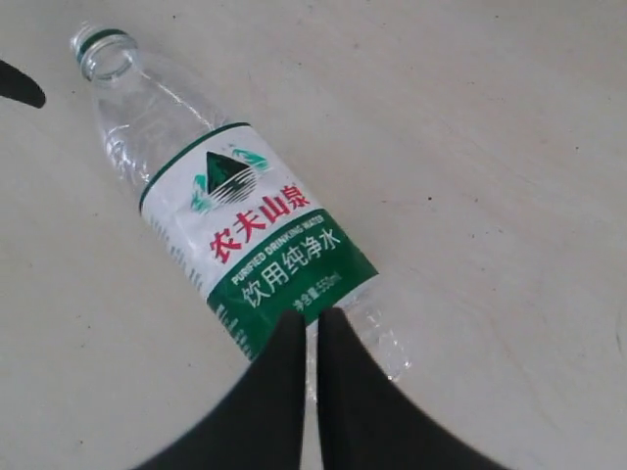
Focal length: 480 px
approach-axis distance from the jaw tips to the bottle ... 8 cm
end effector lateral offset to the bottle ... left by 2 cm
